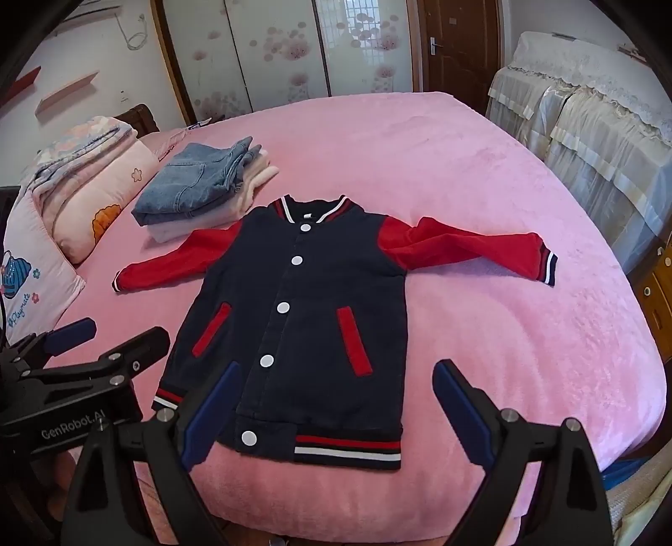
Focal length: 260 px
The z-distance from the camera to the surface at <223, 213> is 47 centimetres.
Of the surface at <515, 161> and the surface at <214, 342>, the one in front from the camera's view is the surface at <214, 342>.
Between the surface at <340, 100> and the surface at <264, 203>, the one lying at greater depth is the surface at <340, 100>.
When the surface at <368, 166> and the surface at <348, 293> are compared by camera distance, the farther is the surface at <368, 166>.
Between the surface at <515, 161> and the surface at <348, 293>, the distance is 53 centimetres.
